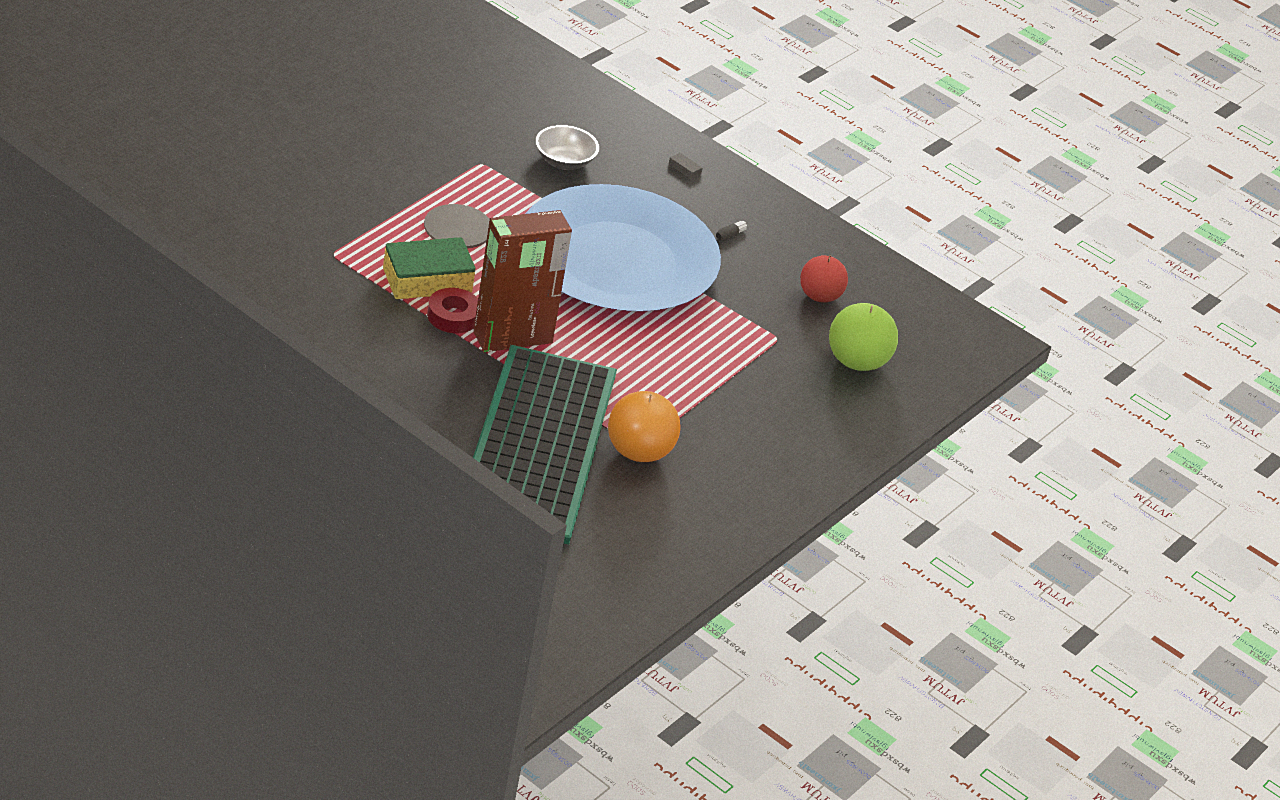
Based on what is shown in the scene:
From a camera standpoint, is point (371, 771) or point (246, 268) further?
point (246, 268)

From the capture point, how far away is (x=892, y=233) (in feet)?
15.438

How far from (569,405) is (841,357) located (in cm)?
35.6

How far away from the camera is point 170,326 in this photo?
2555mm

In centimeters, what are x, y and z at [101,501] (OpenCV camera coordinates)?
(-60.0, 11.3, 280.1)

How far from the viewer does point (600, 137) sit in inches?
132.33

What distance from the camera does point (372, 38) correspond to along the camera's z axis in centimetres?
345.6

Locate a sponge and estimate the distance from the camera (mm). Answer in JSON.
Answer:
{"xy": [428, 267], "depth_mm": 3028}

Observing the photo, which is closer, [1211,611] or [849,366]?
[849,366]

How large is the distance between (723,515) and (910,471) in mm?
1409

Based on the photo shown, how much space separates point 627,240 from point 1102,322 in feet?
5.420

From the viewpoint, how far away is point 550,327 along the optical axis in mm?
2998

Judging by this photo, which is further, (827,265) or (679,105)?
(679,105)

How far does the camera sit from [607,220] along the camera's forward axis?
10.542ft

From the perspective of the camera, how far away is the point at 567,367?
116.61 inches

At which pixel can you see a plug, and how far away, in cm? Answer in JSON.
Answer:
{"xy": [731, 230], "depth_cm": 322.8}

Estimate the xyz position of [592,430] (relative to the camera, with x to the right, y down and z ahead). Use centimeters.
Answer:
(-5.5, 3.5, 288.9)

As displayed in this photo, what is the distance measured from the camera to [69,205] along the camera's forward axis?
2581 millimetres

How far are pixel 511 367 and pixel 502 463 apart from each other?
170mm
